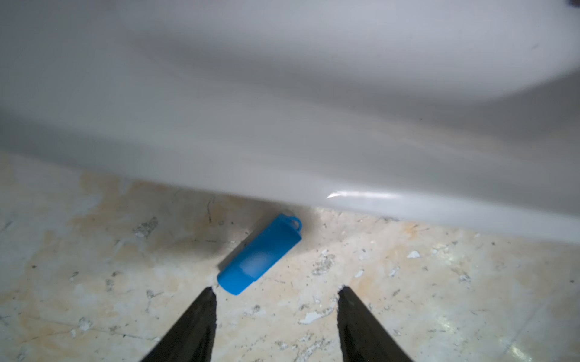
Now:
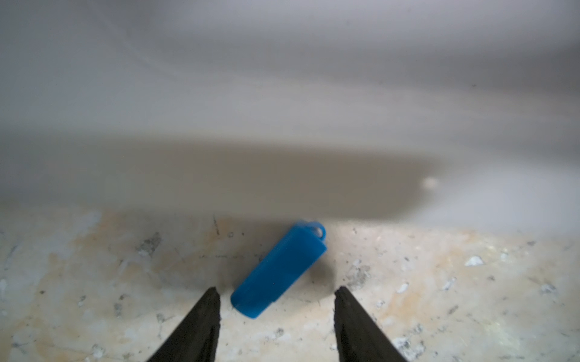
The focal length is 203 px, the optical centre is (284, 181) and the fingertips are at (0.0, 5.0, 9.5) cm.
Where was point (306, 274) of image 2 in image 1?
[283, 259]
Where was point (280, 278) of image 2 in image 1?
[261, 263]
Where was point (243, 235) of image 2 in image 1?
[232, 223]
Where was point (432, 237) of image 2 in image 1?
[384, 234]
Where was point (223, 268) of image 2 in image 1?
[212, 251]
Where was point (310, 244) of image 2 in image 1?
[289, 234]
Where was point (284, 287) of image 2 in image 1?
[264, 270]
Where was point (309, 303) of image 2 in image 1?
[284, 284]
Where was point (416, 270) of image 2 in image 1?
[370, 259]
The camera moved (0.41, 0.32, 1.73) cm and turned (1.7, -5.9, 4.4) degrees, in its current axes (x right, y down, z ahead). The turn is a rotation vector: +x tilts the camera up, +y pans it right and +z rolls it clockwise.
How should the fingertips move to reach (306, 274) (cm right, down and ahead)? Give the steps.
Same point in image 1: (283, 259)
Lens distortion: small
With the camera's turn undone = (283, 259) rotated by (-1.7, 5.9, -4.4) degrees = (310, 266)
Shift in y = 266 - 274 = -8 px, too small to triangulate
Estimated depth ≈ 9.8 cm
Right of the camera ≈ 1.1 cm
Down from the camera ≈ 4.2 cm
From the fingertips = (right, down, depth) - fingertips = (1.1, 4.2, 9.8) - (0.0, 5.0, 9.5) = (1.1, -0.8, 0.3) cm
If I closed now, would that point be between the fingertips? maybe
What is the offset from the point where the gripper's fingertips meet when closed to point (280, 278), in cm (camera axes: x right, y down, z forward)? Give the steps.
Same point in image 1: (261, 263)
Lens distortion: small
With the camera's turn undone = (261, 263) rotated by (-1.7, 5.9, -4.4) degrees = (288, 270)
Shift in x = 288 - 280 = 8 px, too small to triangulate
Estimated depth ≈ 9.1 cm
Right of the camera ≈ -0.2 cm
Down from the camera ≈ 4.1 cm
From the fingertips = (right, down, depth) - fingertips = (-0.2, 4.1, 9.1) - (0.0, 5.0, 9.5) = (-0.2, -0.9, -0.4) cm
If I closed now, would that point be between the fingertips? maybe
